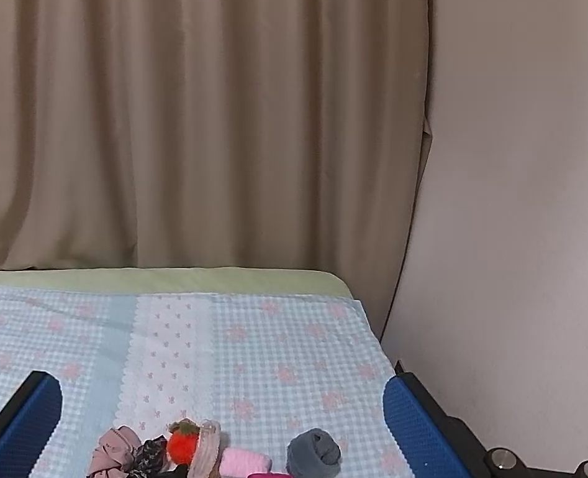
Query: What's the distance from my viewpoint to point (x=405, y=185)? Roughly is fine. Reply in plain English.
Result: The camera is 1015 mm from point (x=405, y=185).
Query: Report the depth value at point (x=505, y=388). Roughly is fine. Reply in plain English.
Result: 596 mm, roughly.
Query: the camera and point (x=377, y=388) less than 1000 mm apart?
Result: Yes.
Query: From this vantage point, how far off is point (x=308, y=388)? Roughly is fine. Reply in plain English.
Result: It's 670 mm away.
Query: From the camera's point of view, which is nearer: point (x=160, y=273) or point (x=66, y=355)? Reply in plain English.
Result: Point (x=66, y=355) sits closer.
Query: I'd like the distance from the camera to point (x=5, y=330). Roughly is fine. Reply in plain English.
Result: The depth is 661 mm.
